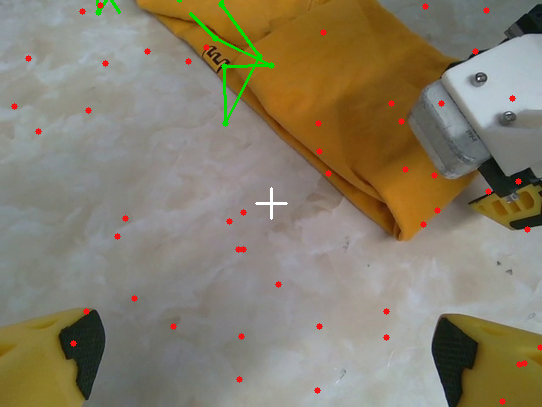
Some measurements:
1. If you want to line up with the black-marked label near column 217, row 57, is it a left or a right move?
left
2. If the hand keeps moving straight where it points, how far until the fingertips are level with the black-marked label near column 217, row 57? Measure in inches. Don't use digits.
ten inches
